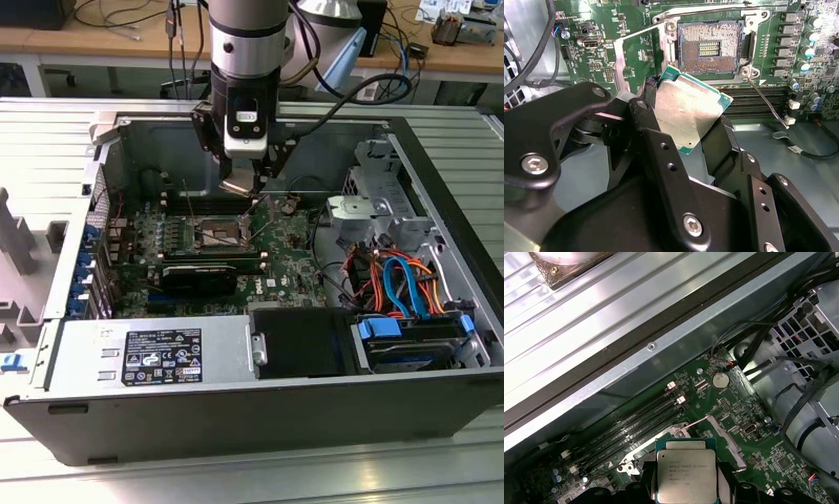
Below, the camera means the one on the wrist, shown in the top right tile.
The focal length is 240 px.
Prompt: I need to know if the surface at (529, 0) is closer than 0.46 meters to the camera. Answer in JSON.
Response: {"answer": true}

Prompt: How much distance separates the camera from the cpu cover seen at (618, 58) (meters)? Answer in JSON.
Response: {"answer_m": 0.178}

